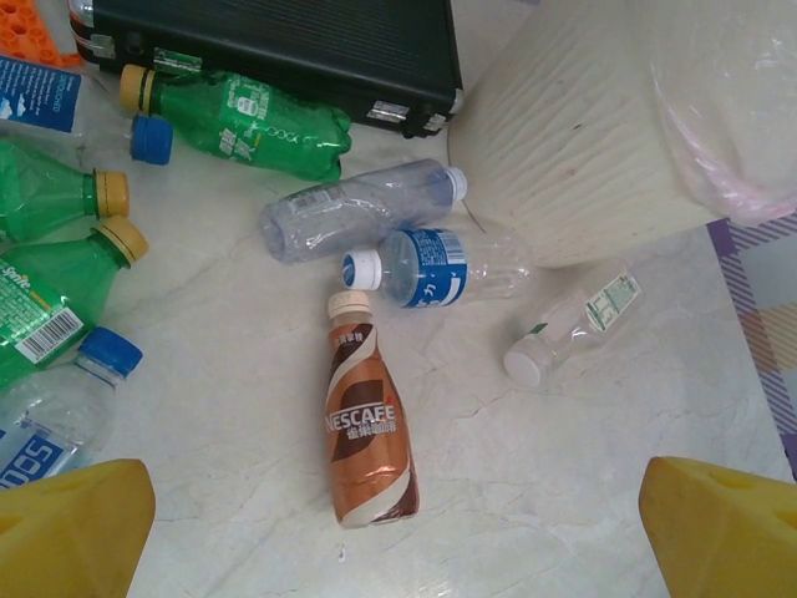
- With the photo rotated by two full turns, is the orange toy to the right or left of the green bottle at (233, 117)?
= left
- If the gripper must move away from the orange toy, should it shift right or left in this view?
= right
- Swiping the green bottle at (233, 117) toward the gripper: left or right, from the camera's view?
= right
